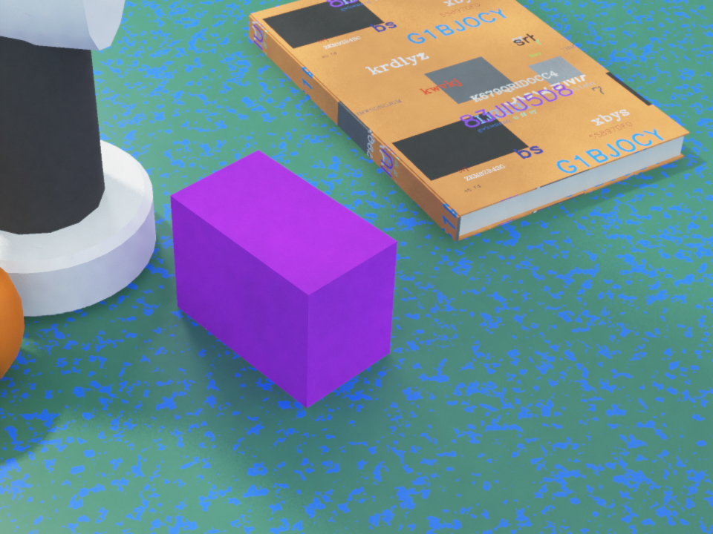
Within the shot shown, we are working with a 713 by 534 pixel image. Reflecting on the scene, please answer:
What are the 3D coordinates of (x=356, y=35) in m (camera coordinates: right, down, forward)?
(0.000, -0.141, 0.858)

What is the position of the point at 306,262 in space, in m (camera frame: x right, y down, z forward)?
(-0.022, -0.002, 0.614)

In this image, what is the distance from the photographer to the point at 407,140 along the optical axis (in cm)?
77.6

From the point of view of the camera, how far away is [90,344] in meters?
0.670

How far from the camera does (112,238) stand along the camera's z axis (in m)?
0.676

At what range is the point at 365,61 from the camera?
83.5 centimetres

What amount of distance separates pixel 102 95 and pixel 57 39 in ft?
0.751

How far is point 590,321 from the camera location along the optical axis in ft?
2.276

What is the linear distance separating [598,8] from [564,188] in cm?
21.2

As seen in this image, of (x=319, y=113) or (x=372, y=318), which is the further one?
(x=319, y=113)

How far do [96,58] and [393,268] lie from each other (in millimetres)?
311

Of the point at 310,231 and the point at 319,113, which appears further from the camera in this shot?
the point at 319,113

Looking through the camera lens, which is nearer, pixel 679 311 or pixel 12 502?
pixel 12 502

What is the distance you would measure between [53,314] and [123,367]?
48 millimetres

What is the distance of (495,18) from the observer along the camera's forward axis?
879mm

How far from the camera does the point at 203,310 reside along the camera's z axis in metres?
0.674

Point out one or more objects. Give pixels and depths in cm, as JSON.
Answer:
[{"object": "book", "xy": [468, 103], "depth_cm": 80.6}]

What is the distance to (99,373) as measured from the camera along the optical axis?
65.5 cm
